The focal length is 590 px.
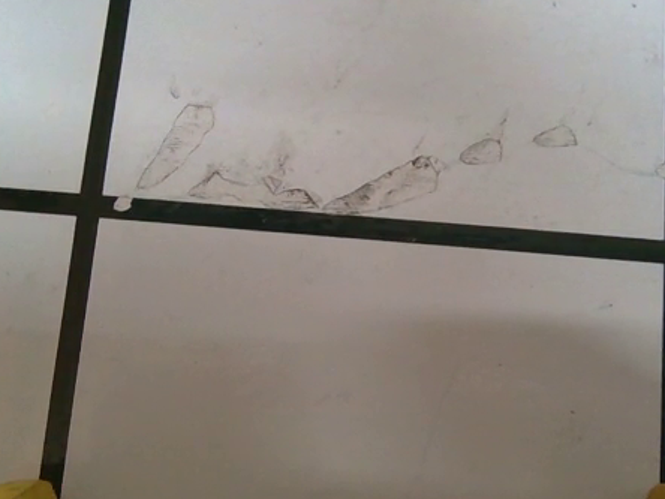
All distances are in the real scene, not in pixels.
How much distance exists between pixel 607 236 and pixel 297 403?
5.9cm

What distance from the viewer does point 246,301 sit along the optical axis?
0.325ft

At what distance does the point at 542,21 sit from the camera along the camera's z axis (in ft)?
0.35

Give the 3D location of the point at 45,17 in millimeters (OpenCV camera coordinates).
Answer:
(-52, -42, 111)

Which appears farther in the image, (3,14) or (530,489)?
(3,14)

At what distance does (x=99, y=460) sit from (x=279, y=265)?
43 millimetres

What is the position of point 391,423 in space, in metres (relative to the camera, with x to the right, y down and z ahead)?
(0.010, 0.028, 0.094)

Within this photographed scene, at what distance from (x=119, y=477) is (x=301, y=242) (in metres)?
0.05

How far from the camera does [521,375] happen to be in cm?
9.4

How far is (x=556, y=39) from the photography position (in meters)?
0.11

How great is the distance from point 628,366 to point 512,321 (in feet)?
0.07

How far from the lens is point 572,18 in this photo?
0.11m

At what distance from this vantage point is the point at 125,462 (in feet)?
0.31

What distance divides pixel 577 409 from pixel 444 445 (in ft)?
0.07

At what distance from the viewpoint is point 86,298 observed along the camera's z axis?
0.10 metres

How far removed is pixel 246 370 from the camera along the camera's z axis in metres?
0.10

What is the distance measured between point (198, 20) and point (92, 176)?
3.4 cm

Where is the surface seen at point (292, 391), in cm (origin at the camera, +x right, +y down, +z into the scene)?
(-0.6, 2.3, 9.6)

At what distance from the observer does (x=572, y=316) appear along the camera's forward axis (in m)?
0.10
